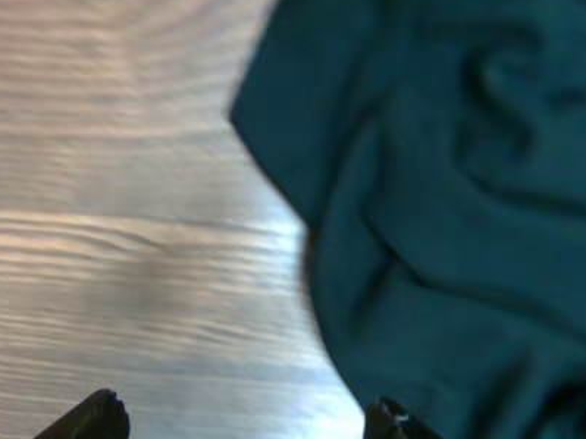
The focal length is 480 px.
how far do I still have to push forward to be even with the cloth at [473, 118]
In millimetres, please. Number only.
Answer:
168
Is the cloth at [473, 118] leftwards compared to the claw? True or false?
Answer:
false
